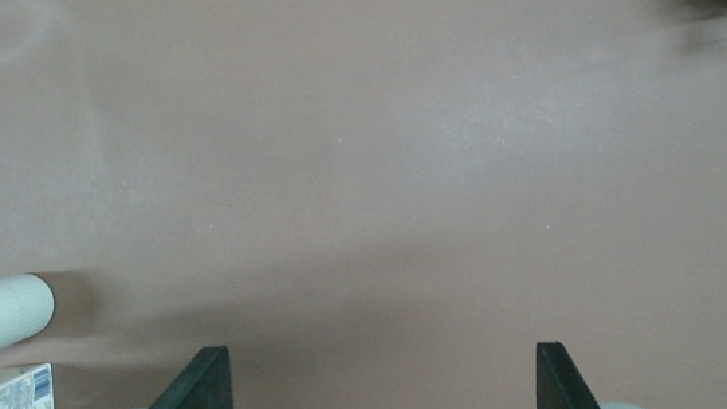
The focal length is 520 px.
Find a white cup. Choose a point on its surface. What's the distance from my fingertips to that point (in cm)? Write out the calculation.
Where the fingertips would meet: at (386, 351), depth: about 16.4 cm
White cup: at (22, 298), depth: about 57.3 cm
Forward = object depth - fingertip depth = 57.3 - 16.4 = 40.9 cm
Right of the fingertips: about -43.3 cm
Down from the fingertips: about 9.1 cm
Distance = sqrt(forward^2 + right^2 + down^2) = sqrt(40.9^2 + (-43.3)^2 + 9.1^2) = 60.3 cm
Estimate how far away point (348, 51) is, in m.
0.62
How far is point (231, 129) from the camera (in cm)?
62.1
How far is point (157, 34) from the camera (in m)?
0.63
